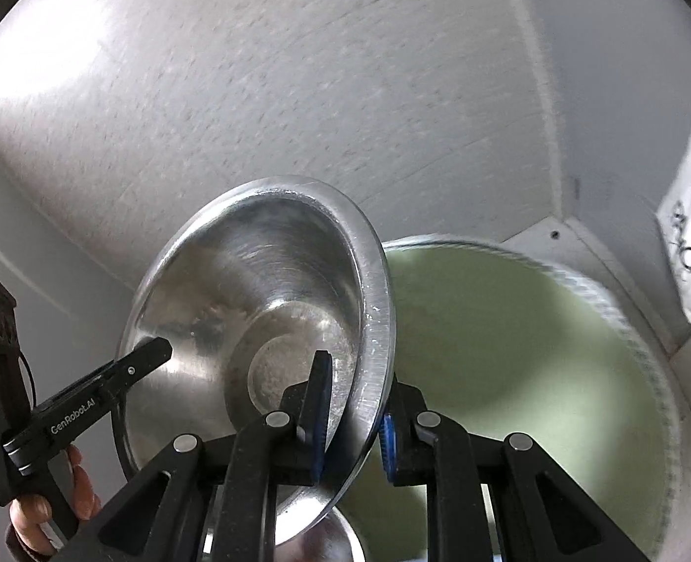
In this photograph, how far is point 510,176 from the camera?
3.446ft

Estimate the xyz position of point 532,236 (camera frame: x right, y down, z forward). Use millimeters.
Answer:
(899, -219, 1249)

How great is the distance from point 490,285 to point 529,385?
10.3cm

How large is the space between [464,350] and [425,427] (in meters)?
0.193

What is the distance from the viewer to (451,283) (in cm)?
28.9

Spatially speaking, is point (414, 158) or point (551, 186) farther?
point (551, 186)

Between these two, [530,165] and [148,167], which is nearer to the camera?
[148,167]

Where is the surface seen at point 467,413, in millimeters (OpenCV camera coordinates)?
(99, 107, 214)

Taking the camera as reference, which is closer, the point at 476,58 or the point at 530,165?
the point at 476,58

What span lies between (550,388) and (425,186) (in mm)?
966

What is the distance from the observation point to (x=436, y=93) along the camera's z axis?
0.795m

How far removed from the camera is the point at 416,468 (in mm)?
65

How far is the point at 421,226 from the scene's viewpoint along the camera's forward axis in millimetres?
1167

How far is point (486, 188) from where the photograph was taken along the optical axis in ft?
3.544

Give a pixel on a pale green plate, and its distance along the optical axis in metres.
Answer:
[528,378], 0.200 metres

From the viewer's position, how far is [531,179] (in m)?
1.073

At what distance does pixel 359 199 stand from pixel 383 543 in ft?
3.272

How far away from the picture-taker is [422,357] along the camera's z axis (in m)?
0.264
